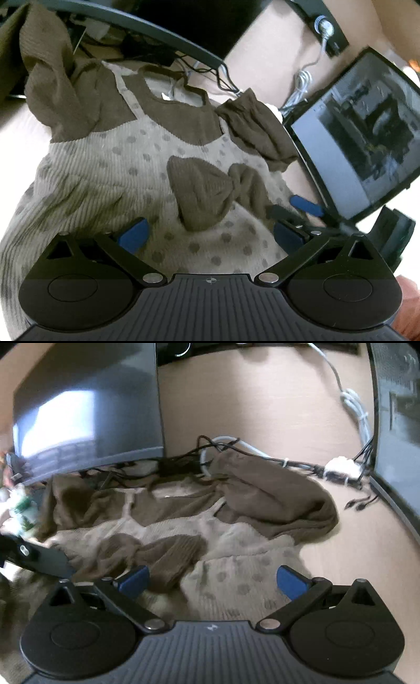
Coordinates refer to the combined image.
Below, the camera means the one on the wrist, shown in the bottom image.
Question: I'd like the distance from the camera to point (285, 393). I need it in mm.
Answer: About 312 mm.

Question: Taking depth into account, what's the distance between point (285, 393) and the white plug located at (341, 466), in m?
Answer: About 0.187 m.

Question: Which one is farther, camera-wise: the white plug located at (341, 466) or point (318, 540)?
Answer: The white plug located at (341, 466).

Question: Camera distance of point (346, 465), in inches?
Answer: About 12.0 in.

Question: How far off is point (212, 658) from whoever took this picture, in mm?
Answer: About 43 mm.

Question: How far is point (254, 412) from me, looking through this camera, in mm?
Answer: About 357 mm.

